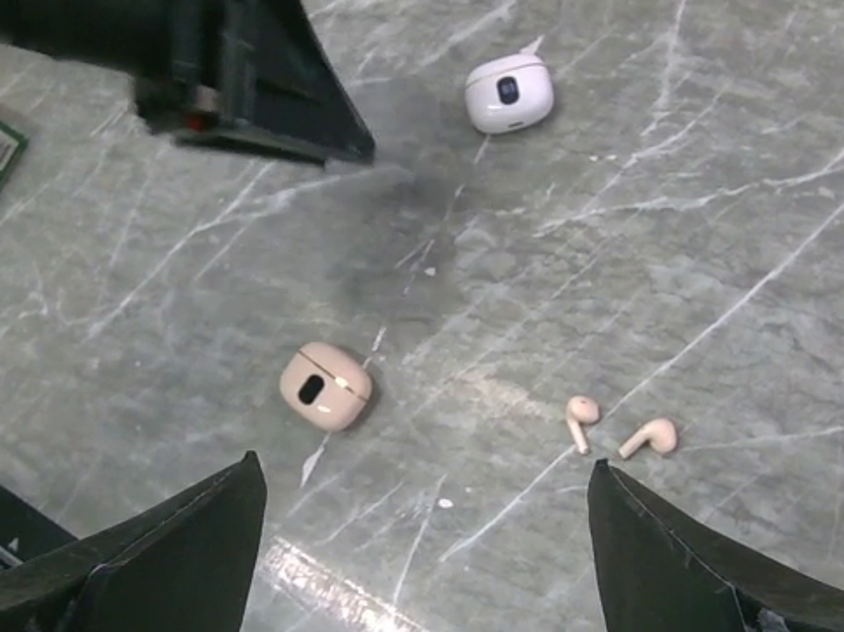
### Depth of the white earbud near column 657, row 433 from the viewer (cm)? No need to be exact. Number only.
36

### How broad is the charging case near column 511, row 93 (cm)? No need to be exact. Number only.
5

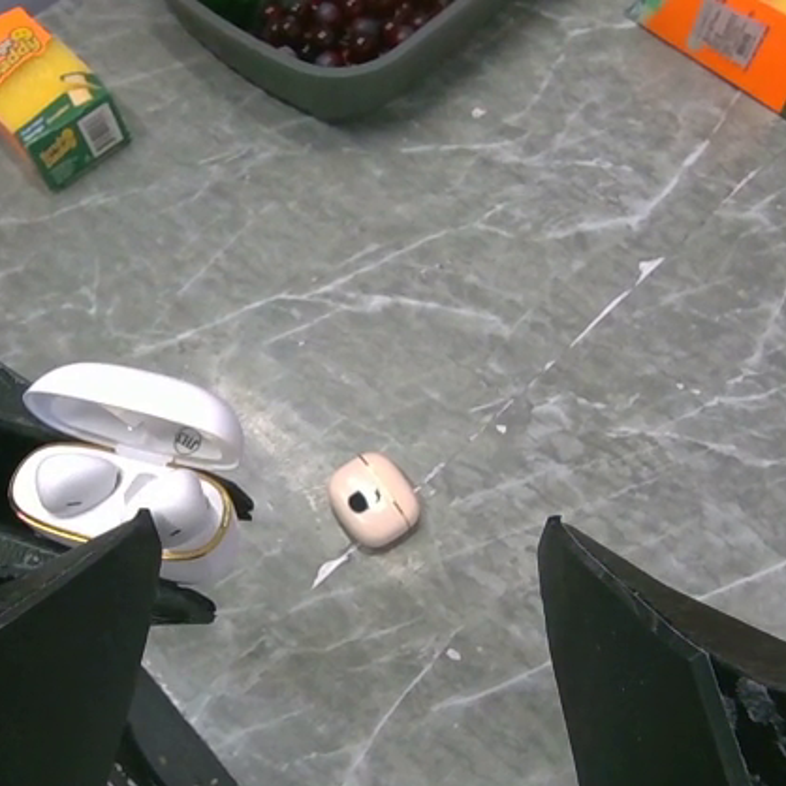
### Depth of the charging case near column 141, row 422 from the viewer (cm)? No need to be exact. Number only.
17

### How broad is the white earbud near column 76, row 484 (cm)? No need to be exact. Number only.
2

